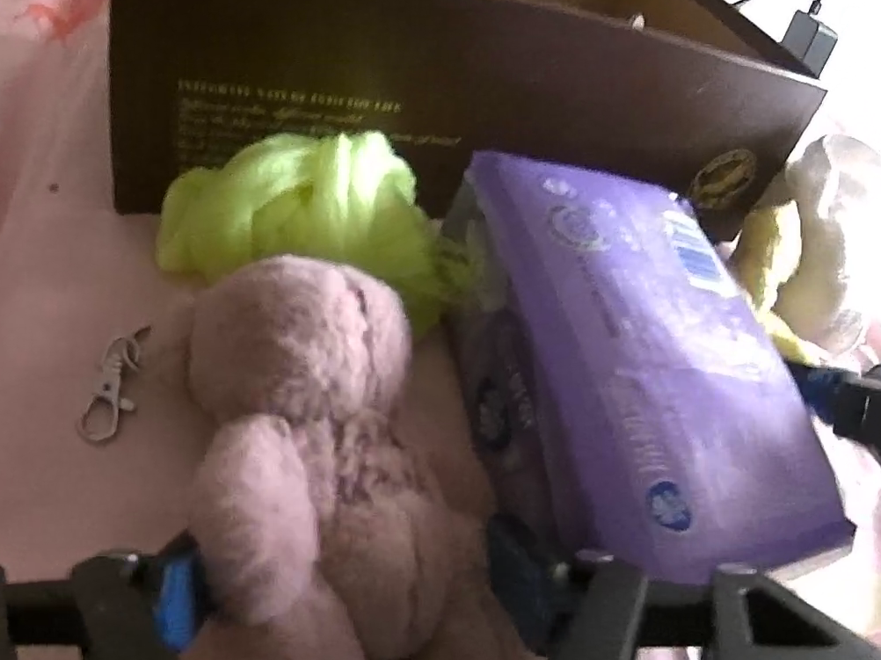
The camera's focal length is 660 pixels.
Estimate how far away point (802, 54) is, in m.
0.474
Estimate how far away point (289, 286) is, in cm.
14.2
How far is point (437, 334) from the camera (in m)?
0.221
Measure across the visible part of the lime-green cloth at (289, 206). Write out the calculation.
True span ≈ 9.4 cm
Edge pixels: (178, 179), (452, 246)
Span in pixels = √((452 - 178)² + (246 - 179)²) = 282 px
